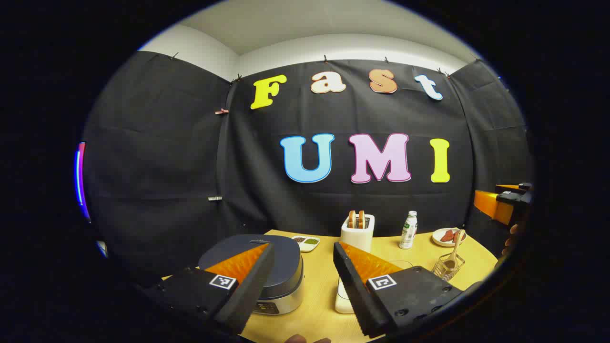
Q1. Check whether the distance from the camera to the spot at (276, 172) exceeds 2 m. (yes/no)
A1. no

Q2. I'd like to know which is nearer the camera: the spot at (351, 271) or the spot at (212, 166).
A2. the spot at (351, 271)

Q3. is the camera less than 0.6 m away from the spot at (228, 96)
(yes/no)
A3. no

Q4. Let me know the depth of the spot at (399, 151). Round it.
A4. about 0.76 m

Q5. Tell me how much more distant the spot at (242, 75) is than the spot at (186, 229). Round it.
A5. about 0.41 m

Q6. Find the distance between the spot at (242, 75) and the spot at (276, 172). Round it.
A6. about 1.21 m

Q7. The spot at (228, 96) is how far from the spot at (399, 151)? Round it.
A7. about 1.40 m

